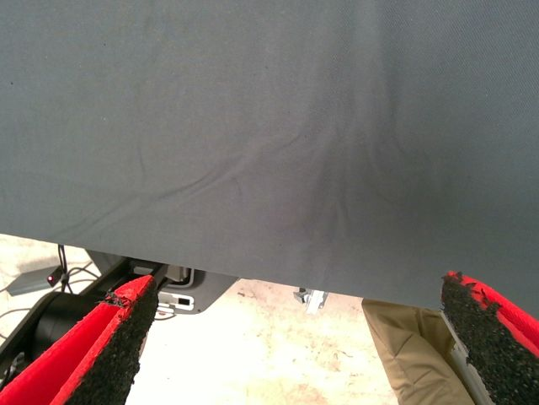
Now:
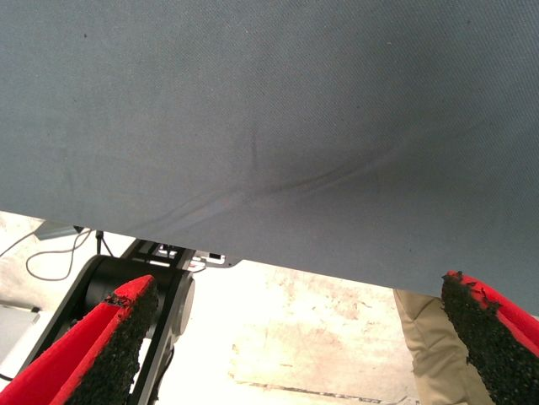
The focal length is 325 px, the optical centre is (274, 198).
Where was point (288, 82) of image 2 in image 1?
[157, 112]
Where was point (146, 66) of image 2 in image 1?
[56, 103]
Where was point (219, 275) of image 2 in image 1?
[195, 328]
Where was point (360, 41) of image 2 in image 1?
[200, 82]
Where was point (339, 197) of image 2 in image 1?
[213, 199]
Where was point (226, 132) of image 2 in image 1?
[120, 151]
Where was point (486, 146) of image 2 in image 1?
[309, 153]
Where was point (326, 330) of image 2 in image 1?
[309, 385]
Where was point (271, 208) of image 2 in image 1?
[163, 212]
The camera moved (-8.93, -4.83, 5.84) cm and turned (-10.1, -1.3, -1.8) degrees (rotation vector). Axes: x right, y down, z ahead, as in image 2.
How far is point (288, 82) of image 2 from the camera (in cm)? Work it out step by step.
In image 1: (157, 112)
Lens distortion: small
Without the rotation = (157, 112) rotated by (10.1, 1.3, 1.8) degrees = (162, 44)
Disparity in x = 162 - 288 = -126 px
Pixels from centre = 162 - 274 = -112 px
Depth = (focal length * move right - pixels from centre * move ahead) / disparity = (325 * (-8.93) - (-112) * 5.84) / (-126) = (-2902.25 - (-654.08)) / (-126) = -2248.17 / (-126) = 17.8 cm
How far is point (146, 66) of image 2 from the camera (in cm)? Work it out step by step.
In image 1: (56, 103)
Lens distortion: small
Without the rotation = (56, 103) rotated by (10.1, 1.3, 1.8) degrees = (55, 31)
Disparity in x = 55 - 146 = -91 px
Pixels from centre = 55 - 274 = -219 px
Depth = (focal length * move right - pixels from centre * move ahead) / disparity = (325 * (-8.93) - (-219) * 5.84) / (-91) = (-2902.25 - (-1278.96)) / (-91) = -1623.29 / (-91) = 17.8 cm
